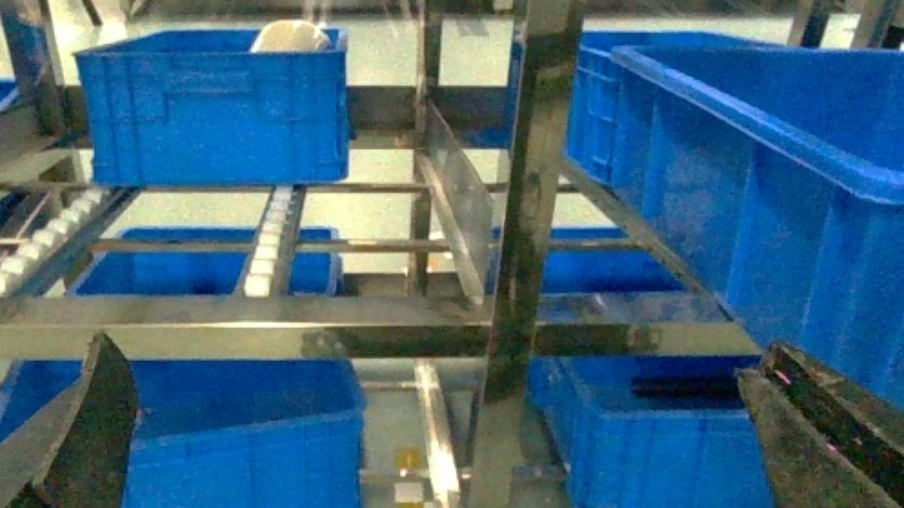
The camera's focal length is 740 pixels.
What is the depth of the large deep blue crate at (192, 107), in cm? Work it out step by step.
Physical span ≈ 30.6 cm
Edges: (87, 110), (345, 104)
Span in pixels = √((345 − 87)² + (110 − 104)²) = 258 px
Depth = focal length × physical span / span in pixels = 740 × 30.6 / 258 = 87.8 cm
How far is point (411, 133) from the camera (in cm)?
130.5
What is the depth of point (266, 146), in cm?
89.5
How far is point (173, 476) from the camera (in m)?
0.826
